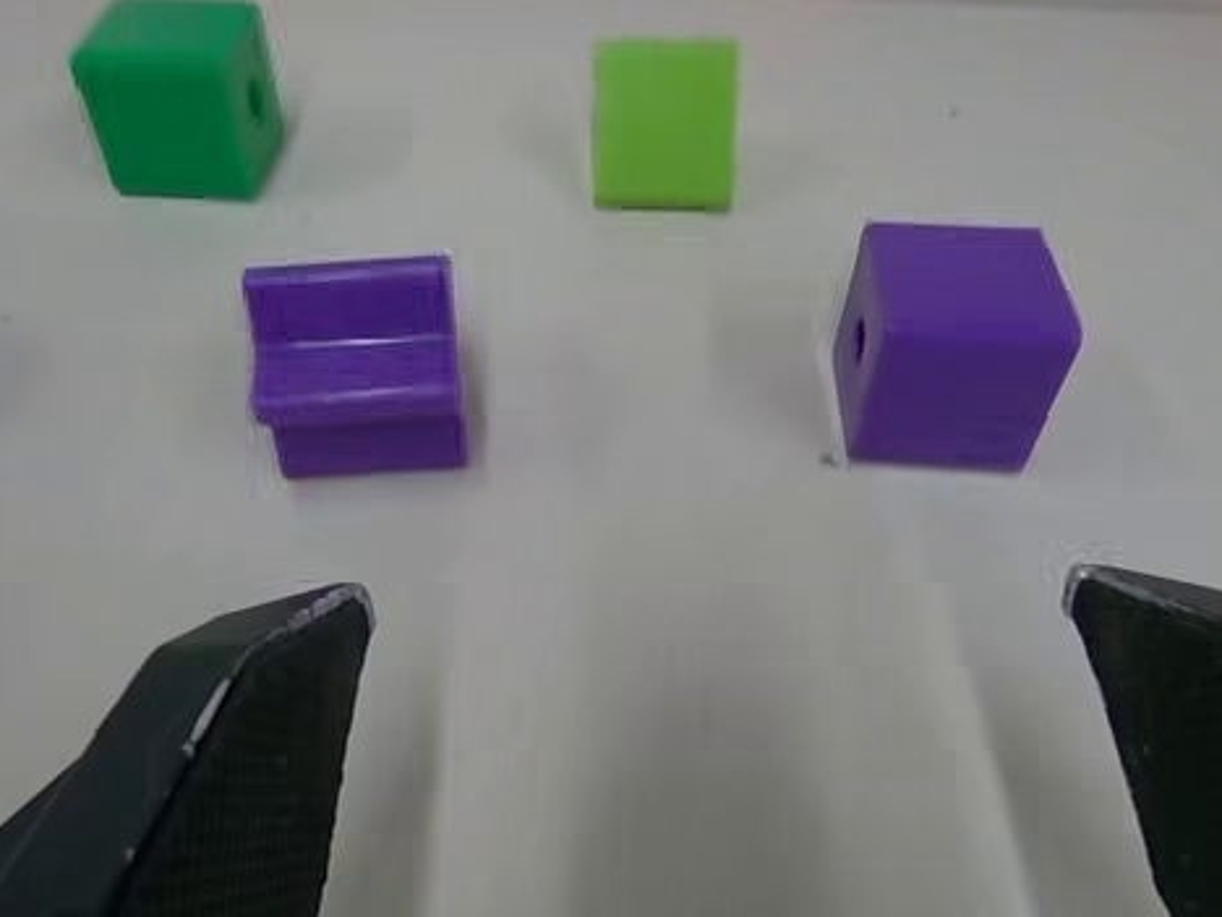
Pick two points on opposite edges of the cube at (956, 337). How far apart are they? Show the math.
True size ≈ 3.9 cm
Endpoints: (947, 470), (965, 225)
Size in pixels = √((965 − 947)² + (470 − 225)²) = 246 px
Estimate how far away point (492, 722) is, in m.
0.13
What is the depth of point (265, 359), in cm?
15.1
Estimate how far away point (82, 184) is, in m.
0.21
